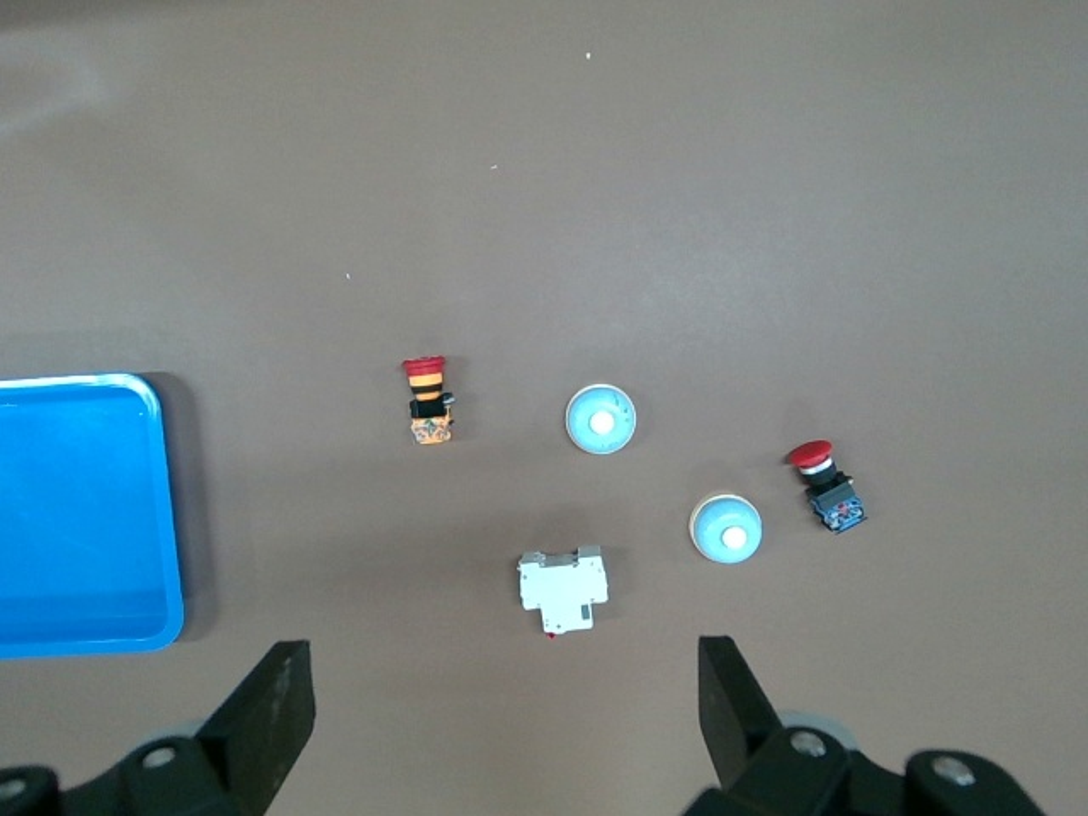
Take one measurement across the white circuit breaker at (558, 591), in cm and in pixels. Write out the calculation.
Actual size ≈ 7.8 cm
Edges: (521, 596), (607, 586)
Size in the image = √((607 − 521)² + (596 − 586)²) = 87 px
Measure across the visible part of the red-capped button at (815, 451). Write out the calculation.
Actual size ≈ 3.5 cm
Edges: (793, 463), (829, 445)
Size in the image = √((829 − 793)² + (463 − 445)²) = 40 px
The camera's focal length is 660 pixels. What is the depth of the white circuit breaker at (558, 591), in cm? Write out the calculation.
Distance from the camera = focal length × actual size ÷ size in the image = 660 × 7.8 ÷ 87 = 59.2 cm
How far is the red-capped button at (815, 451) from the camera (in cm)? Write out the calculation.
Distance from the camera = focal length × actual size ÷ size in the image = 660 × 3.5 ÷ 40 = 57.8 cm
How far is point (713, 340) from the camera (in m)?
0.599
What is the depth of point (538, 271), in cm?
60.0
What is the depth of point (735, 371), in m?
0.601
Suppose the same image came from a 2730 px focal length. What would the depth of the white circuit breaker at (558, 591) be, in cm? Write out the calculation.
Distance from the camera = focal length × actual size ÷ size in the image = 2730 × 7.8 ÷ 87 = 244.8 cm
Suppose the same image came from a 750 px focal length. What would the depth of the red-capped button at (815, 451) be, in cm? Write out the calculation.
Distance from the camera = focal length × actual size ÷ size in the image = 750 × 3.5 ÷ 40 = 65.6 cm
